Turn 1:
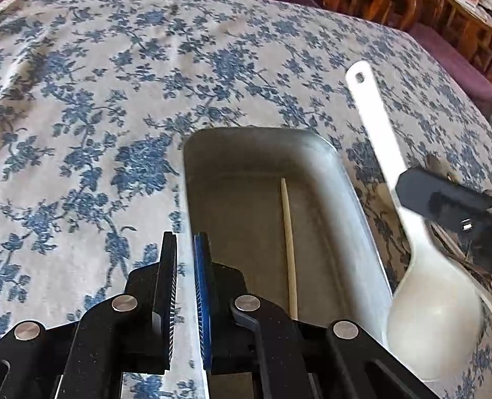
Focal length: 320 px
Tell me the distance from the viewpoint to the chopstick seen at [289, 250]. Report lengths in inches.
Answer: 9.6 inches
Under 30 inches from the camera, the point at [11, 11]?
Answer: Yep
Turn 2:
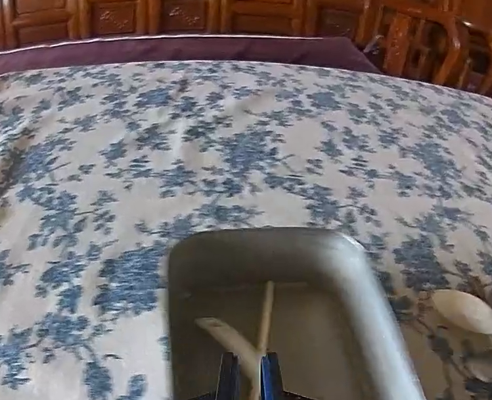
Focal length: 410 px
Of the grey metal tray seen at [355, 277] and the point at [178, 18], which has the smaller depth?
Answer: The grey metal tray seen at [355, 277]
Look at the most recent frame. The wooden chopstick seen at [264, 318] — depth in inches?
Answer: 10.2 inches
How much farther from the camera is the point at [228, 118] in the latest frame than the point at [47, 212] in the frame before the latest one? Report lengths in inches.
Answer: 10.6 inches
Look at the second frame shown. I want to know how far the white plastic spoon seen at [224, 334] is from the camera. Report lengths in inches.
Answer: 9.5 inches
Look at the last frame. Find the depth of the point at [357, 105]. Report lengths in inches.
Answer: 22.1 inches
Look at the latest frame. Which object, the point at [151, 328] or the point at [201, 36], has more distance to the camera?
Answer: The point at [201, 36]
